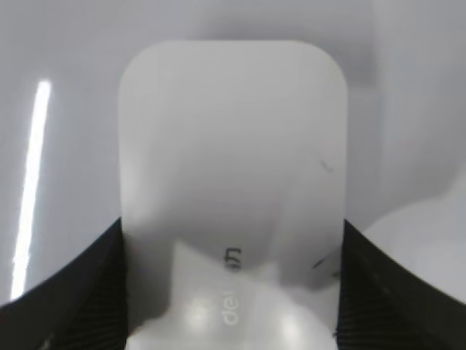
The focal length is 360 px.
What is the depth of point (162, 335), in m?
0.102
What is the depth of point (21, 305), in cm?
7.1
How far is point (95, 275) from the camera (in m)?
0.081
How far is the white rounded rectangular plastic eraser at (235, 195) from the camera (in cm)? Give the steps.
Physical size ≈ 6.0 cm
Endpoints: (121, 195), (344, 195)
Apparent size = 344 - 121 = 223 px
Distance = focal length × physical size / apparent size = 360 × 6.0 / 223 = 9.7 cm
